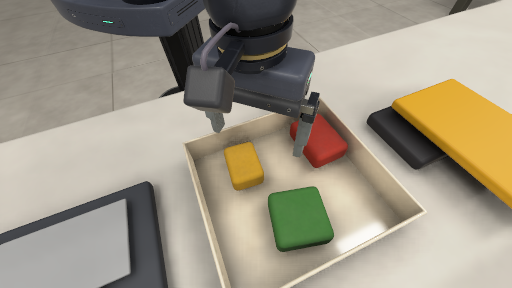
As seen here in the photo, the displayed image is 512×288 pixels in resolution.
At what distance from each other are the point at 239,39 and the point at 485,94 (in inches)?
22.47

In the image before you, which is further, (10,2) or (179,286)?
(10,2)

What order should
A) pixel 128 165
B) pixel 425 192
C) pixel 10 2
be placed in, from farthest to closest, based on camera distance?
pixel 10 2
pixel 128 165
pixel 425 192

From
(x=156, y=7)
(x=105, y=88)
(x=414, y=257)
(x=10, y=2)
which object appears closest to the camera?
(x=414, y=257)

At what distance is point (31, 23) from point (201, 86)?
12.740 feet

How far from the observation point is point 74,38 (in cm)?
229.9

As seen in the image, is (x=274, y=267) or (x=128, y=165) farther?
(x=128, y=165)

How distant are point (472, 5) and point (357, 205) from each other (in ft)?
11.726

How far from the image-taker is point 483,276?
0.257 metres

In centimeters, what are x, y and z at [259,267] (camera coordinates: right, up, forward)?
(0.4, -15.4, 26.7)

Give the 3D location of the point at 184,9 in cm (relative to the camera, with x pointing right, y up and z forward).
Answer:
(-21.5, 40.5, 64.2)

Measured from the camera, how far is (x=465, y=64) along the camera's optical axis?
509 mm

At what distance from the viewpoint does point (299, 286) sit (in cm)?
25.8

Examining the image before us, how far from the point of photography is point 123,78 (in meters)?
1.835

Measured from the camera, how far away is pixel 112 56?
6.739ft

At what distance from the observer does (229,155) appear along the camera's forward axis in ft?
1.079

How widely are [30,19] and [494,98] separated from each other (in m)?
4.199

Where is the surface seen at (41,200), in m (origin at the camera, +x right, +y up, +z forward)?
(-0.339, -0.089, 0.337)

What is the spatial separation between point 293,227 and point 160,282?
16.8 cm

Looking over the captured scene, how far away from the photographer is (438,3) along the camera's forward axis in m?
2.504

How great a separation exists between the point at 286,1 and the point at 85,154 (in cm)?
42.5

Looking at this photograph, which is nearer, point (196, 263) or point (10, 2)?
point (196, 263)

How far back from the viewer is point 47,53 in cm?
213.0
